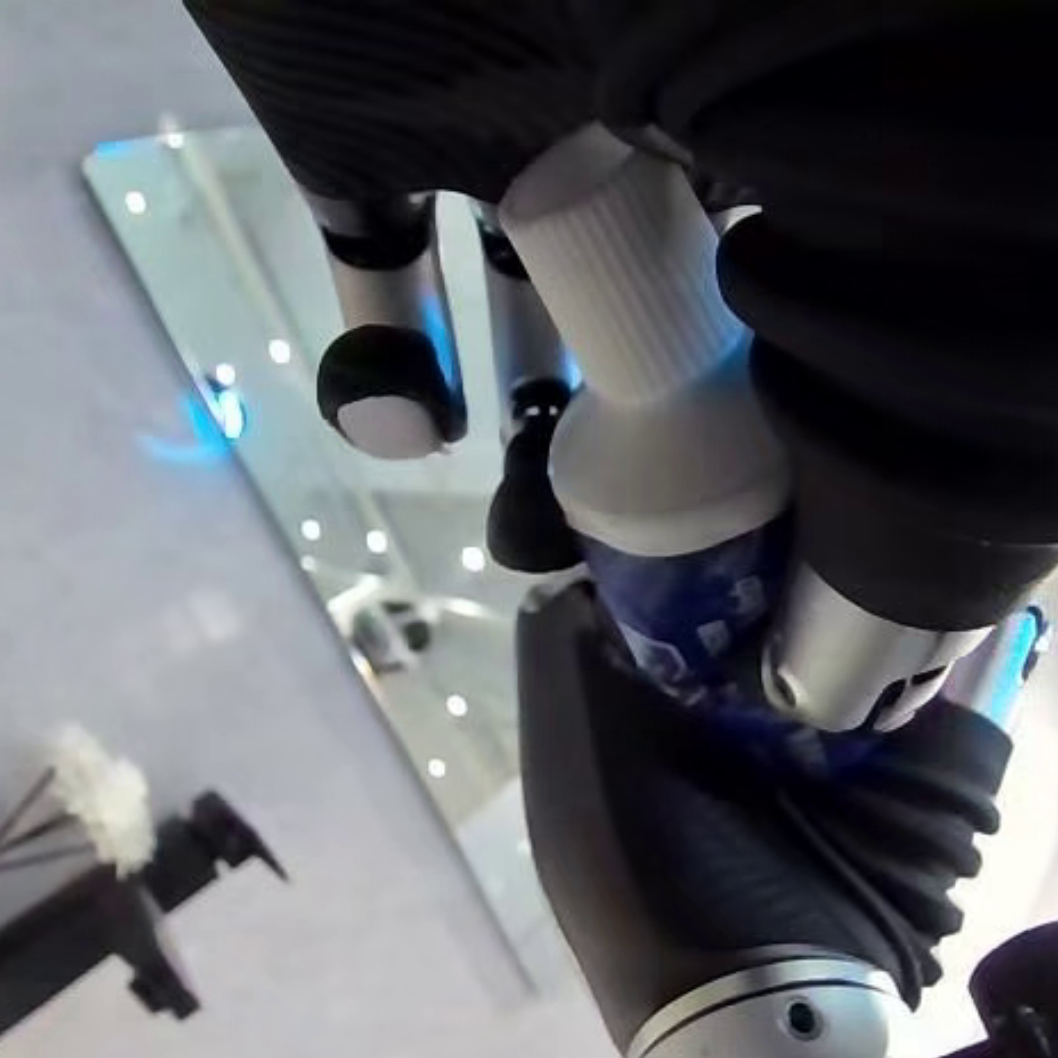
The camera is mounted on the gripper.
is the white cap located at (614, 238) thinner than 5 cm across
A. Yes
B. No
A
Quick one: depth of the white cap located at (614, 238)?
A. 16.8 cm
B. 2.0 cm
C. 8.2 cm
D. 4.0 cm
C
